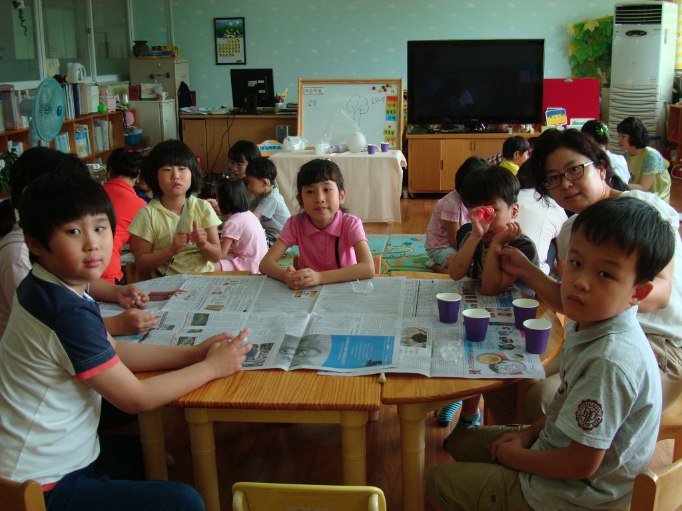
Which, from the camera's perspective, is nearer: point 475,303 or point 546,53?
point 475,303

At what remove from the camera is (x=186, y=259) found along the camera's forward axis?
2.42 metres

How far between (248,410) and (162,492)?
0.23m

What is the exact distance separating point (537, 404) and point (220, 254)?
1432mm

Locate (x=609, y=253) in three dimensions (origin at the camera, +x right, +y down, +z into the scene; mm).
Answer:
(486, -4, 1067)

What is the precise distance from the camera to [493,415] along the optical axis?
1819 mm

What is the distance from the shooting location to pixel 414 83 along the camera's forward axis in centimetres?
624

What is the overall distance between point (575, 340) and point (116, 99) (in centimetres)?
643

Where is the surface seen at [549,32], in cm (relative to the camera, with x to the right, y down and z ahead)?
(261, -278, 736)

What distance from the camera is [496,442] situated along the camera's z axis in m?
1.30

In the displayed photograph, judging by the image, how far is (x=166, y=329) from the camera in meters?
1.57

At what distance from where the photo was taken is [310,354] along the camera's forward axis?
141cm

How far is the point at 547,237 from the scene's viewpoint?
2.62 meters

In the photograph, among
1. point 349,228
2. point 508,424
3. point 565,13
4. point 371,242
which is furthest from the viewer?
point 565,13

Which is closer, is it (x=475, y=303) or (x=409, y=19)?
(x=475, y=303)

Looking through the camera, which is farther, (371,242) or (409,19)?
(409,19)

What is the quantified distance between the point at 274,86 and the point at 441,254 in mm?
4795

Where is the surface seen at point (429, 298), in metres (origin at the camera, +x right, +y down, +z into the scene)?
(0.26, 0.13, 1.73)

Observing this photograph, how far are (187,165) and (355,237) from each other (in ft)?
2.56

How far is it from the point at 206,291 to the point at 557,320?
1.04 meters

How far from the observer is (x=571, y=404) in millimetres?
1078

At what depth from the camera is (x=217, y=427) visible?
7.23 feet

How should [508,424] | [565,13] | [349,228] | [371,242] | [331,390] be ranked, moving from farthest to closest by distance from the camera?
1. [565,13]
2. [371,242]
3. [349,228]
4. [508,424]
5. [331,390]
